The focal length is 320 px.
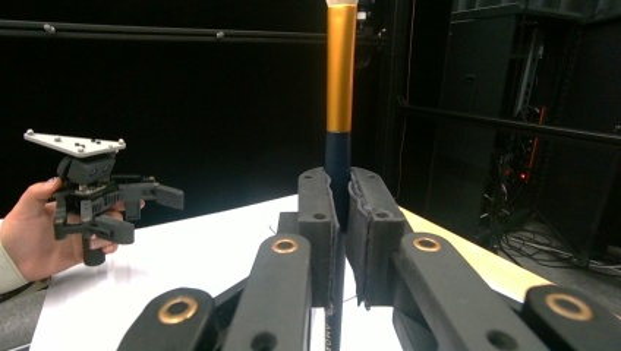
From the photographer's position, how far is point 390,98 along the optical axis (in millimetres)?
1504

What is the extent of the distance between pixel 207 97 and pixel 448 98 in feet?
3.677

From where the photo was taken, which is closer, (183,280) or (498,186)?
(183,280)

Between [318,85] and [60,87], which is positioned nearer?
[60,87]

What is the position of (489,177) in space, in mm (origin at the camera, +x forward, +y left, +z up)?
(1669, -948, -13)

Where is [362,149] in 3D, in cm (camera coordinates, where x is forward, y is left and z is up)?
(160.3, -26.4, 12.8)

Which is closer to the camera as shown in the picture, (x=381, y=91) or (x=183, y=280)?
(x=183, y=280)

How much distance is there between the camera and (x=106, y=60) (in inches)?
38.72

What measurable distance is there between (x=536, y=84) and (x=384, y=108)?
0.974 metres

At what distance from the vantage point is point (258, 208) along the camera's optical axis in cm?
62.9

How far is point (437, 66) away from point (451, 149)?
1.392ft

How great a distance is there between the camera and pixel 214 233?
0.535 metres

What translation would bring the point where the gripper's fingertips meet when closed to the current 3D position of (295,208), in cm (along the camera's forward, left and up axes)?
(51.9, 3.8, -5.9)

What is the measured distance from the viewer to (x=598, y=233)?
1.427m

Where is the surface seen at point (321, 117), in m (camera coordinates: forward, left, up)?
(1.453, -0.053, 0.262)

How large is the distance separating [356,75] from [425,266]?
58.85 inches

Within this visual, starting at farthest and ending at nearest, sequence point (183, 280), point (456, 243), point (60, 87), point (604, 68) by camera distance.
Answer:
point (604, 68) → point (60, 87) → point (456, 243) → point (183, 280)

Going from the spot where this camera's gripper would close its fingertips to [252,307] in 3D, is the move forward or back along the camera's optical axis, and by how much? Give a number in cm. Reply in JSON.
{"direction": "back", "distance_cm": 6.1}

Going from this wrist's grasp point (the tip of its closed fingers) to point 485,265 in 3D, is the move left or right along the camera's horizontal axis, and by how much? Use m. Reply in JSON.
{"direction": "right", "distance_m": 0.258}

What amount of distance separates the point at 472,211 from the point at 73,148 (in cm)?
168.2

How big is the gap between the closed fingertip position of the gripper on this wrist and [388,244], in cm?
4.2

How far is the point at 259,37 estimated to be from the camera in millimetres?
1161

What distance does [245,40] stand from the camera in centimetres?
113.5

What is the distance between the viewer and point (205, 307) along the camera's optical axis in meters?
0.054

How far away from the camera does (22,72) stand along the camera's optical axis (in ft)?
2.950

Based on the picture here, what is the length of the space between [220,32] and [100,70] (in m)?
0.395

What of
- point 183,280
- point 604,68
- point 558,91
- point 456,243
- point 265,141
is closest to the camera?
point 183,280
